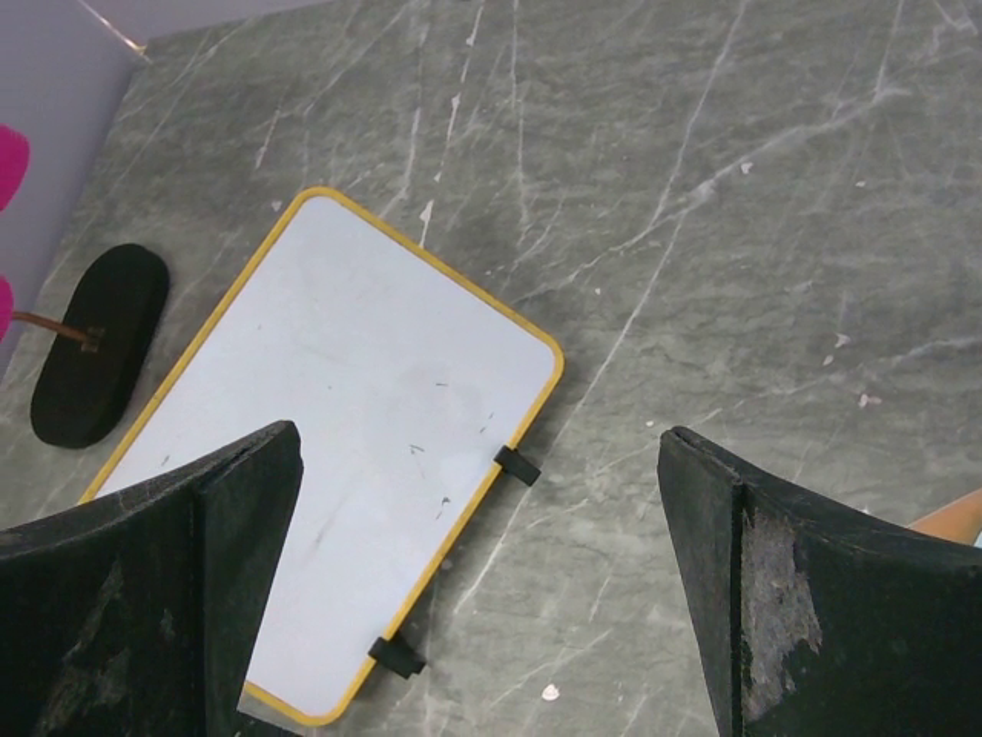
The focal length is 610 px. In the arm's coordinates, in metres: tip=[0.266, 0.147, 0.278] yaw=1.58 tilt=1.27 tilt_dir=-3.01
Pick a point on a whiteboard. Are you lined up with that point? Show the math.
Whiteboard: pixel (346, 333)
Spot straight below the gripper: (650, 531)
Offset right in the image ≈ -0.171 m
Offset up in the image ≈ 0.122 m
Image right, in the arm's axes = (cos(yaw), sin(yaw)) = (cos(1.58), sin(1.58)) = (-0.009, 1.000)
Image up, in the arm's axes = (-sin(yaw), cos(yaw)) = (-1.000, -0.009)
Move = offset right * image right + offset up * image up = -0.171 * (-0.009, 1.000) + 0.122 * (-1.000, -0.009) = (-0.120, -0.172) m
New position = tip + move = (0.266, 0.147) + (-0.120, -0.172) = (0.146, -0.025) m
Distance to move = sqrt((-0.120)^2 + (-0.172)^2) = 0.210 m
Lined up (within 0.02 m)? 0.210 >= 0.02, so no
